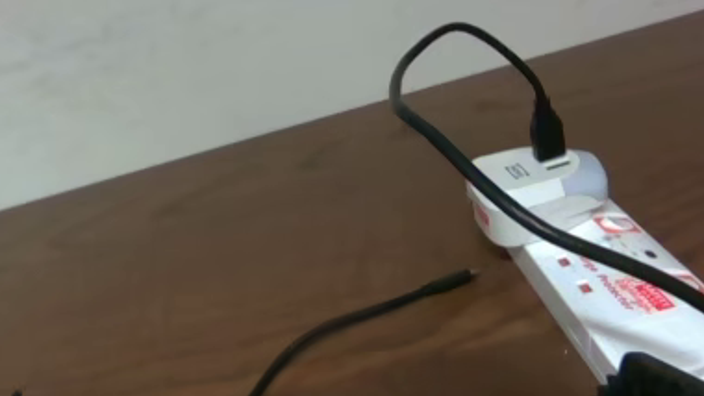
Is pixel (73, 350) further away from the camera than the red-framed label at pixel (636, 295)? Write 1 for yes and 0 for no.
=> 1
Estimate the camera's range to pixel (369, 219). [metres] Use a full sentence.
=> Pixel (369, 219) sits 0.435 metres from the camera.
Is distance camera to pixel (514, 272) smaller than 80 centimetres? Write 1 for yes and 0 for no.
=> 1
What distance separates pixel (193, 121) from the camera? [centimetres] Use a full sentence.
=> From the viewpoint of this photo, pixel (193, 121) is 58.7 centimetres away.
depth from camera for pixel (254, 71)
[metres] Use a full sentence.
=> From the lens, pixel (254, 71) is about 0.573 metres away.
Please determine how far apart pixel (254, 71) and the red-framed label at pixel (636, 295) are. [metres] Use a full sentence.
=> From pixel (254, 71) to the red-framed label at pixel (636, 295) it is 0.396 metres.
